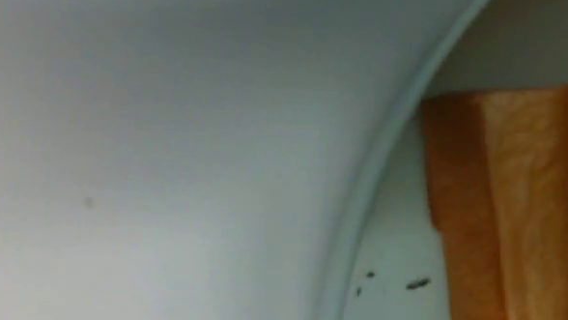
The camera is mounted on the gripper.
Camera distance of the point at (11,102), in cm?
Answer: 12.7 centimetres
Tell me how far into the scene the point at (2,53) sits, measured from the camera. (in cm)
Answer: 12.7 centimetres
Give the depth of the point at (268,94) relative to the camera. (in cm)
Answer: 14.3 centimetres
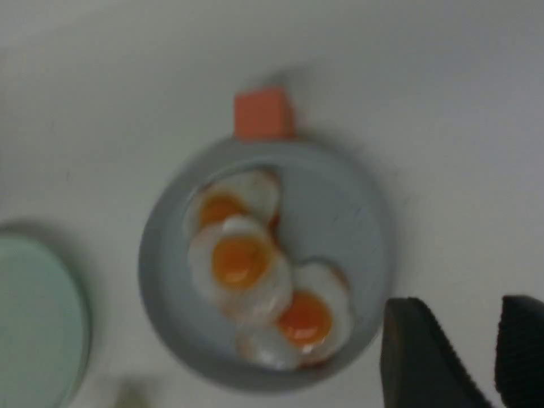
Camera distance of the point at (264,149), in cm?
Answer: 38.8 centimetres
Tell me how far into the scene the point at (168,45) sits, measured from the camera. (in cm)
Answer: 47.7 centimetres
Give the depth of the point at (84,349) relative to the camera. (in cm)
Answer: 39.2 centimetres
